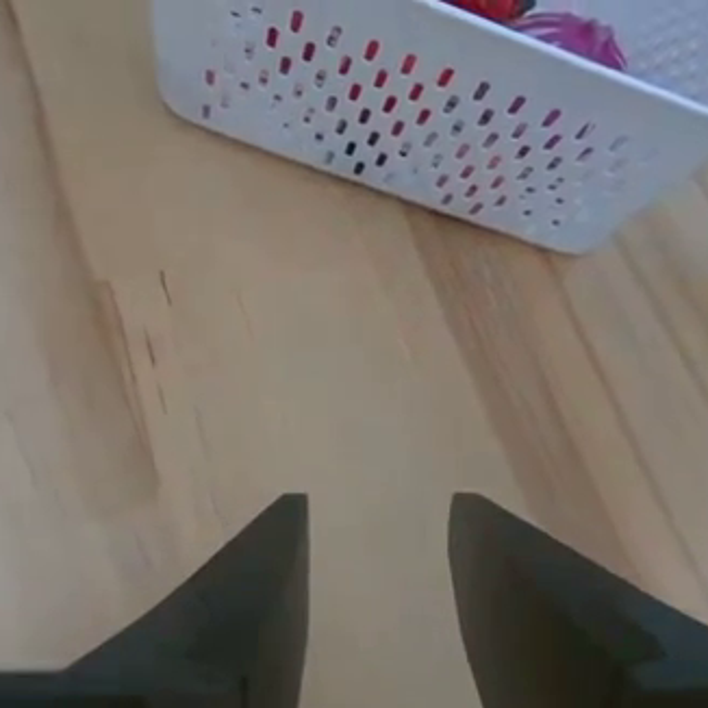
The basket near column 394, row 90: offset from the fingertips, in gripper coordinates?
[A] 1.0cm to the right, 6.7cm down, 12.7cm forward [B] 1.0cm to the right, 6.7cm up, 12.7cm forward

B

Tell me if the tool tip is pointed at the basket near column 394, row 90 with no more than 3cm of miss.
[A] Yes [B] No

B

